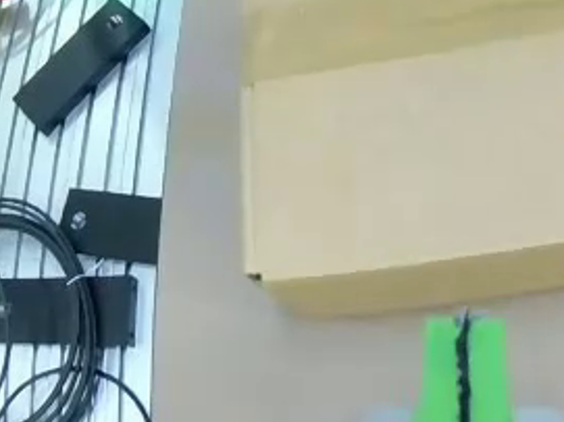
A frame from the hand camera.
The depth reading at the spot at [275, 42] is 38.8 centimetres.
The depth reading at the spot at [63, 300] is 63.5 centimetres.
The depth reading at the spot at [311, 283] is 35.0 centimetres.
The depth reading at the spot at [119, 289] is 63.2 centimetres.
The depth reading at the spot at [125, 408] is 60.5 centimetres.
